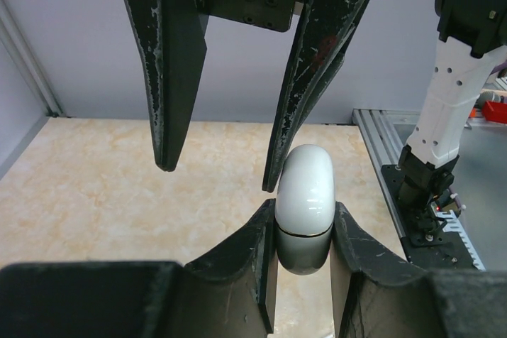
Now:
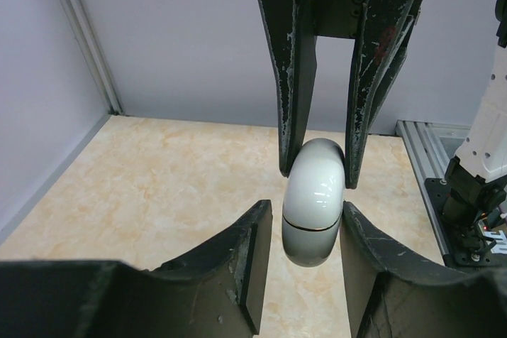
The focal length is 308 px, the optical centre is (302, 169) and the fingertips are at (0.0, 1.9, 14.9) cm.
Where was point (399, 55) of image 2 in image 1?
[336, 61]
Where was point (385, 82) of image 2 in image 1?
[319, 87]
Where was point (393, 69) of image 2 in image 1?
[329, 74]
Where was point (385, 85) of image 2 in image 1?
[318, 90]
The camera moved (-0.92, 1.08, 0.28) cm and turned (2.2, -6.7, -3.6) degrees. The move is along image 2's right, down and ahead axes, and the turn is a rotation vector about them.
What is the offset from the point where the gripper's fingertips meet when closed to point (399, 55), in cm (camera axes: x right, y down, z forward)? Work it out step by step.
Same point in image 1: (336, 61)
Lens distortion: small
Corrected for the turn = (336, 61) rotated by (-2.2, 6.7, 3.6) degrees = (379, 75)
Parallax in x = 379 - 399 = -20 px
Pixels from centre = 379 - 302 = 77 px
Depth = (focal length * move right - pixels from centre * move ahead) / parallax = (308 * (-0.92) - 77 * 0.28) / (-20) = (-283.36 - 21.56) / (-20) = -304.92 / (-20) = 15.2 cm
Right of the camera = (x - centre x) * depth / focal length = (399 - 302) * 15.2 / 308 = 4.8 cm
Down from the camera = (y - centre y) * depth / focal length = (55 - 169) * 15.2 / 308 = -5.6 cm
Offset = (right, down, depth) - fingertips = (4.8, -5.6, 15.2) - (0.0, 1.9, 14.9) = (4.8, -7.5, 0.3) cm
Between the fingers? no
